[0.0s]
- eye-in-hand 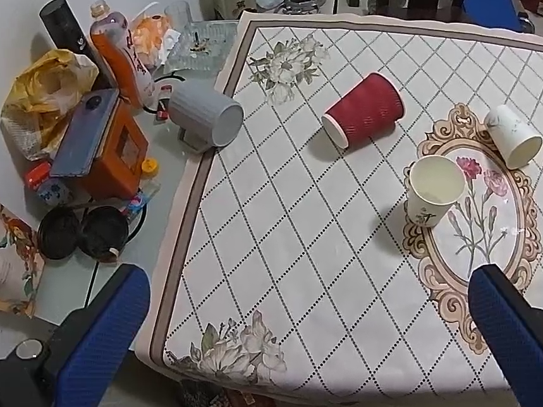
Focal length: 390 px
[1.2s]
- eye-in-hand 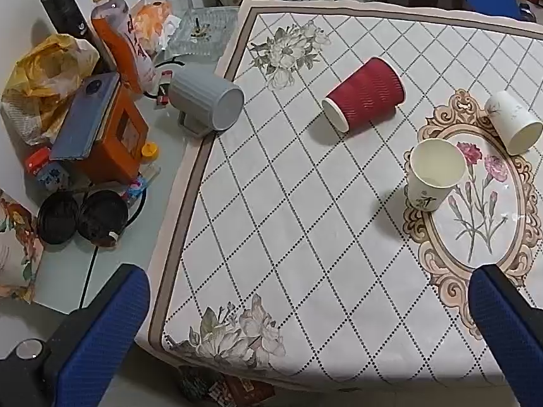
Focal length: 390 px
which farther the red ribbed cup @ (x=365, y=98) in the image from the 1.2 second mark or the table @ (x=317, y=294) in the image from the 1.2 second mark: The red ribbed cup.
